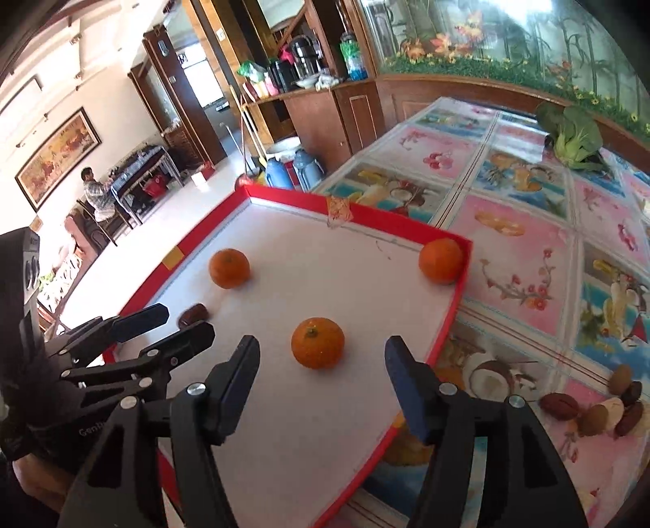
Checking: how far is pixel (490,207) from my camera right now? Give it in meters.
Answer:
0.209 meters
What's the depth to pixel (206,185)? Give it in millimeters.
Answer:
2661 millimeters
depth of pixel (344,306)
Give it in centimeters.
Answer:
18.0 centimeters
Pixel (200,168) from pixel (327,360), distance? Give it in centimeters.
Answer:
347.8 centimeters
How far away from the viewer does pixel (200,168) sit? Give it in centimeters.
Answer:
284.8 centimeters
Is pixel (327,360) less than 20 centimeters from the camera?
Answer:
Yes
